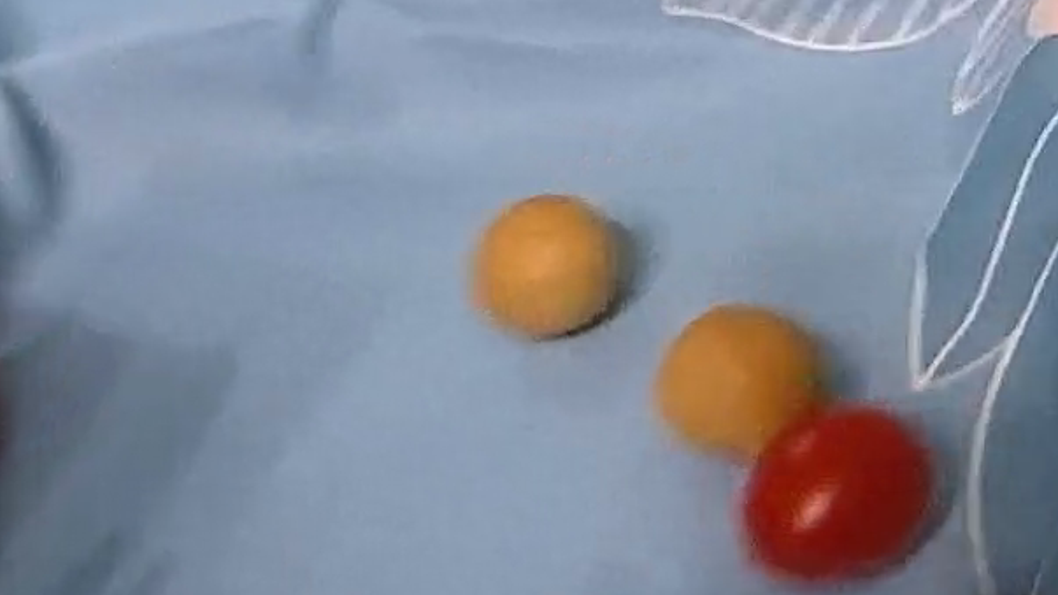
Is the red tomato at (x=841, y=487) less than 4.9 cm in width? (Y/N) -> Y
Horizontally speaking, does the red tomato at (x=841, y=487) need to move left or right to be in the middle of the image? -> left
